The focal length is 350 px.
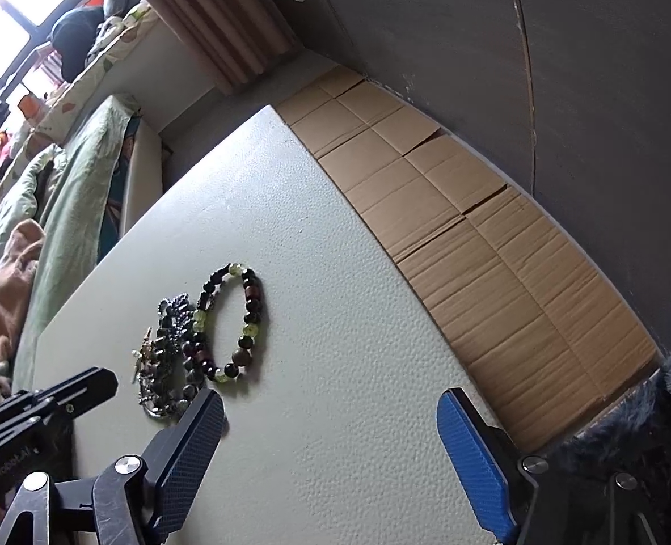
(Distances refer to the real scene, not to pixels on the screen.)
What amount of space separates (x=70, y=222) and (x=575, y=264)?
0.994m

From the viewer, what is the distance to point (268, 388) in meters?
0.162

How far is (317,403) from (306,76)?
146.9cm

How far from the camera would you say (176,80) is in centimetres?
139.8

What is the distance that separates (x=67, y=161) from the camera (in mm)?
901

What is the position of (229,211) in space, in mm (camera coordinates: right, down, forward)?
(-78, -46, 248)

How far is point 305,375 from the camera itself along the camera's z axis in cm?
15.6

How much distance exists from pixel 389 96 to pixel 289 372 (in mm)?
1032

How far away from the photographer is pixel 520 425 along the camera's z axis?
45.0cm

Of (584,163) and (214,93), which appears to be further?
(214,93)

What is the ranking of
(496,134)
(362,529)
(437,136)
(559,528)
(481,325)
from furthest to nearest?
(437,136) > (496,134) > (481,325) > (362,529) > (559,528)

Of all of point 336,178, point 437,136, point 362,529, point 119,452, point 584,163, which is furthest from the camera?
point 336,178

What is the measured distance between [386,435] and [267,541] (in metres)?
0.076

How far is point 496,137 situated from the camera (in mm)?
618

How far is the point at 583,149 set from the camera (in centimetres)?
38.9

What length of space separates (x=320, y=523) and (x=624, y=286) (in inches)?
23.71

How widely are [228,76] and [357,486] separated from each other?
65.92 inches

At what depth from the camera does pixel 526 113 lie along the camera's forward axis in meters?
0.471

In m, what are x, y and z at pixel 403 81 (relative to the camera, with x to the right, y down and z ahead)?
(0.187, -0.528, 0.850)

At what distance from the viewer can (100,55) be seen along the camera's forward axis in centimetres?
112.6

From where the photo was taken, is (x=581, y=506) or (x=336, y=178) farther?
(x=336, y=178)

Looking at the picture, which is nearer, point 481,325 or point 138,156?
point 481,325

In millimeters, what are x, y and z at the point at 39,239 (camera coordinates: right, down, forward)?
(-649, -91, 565)
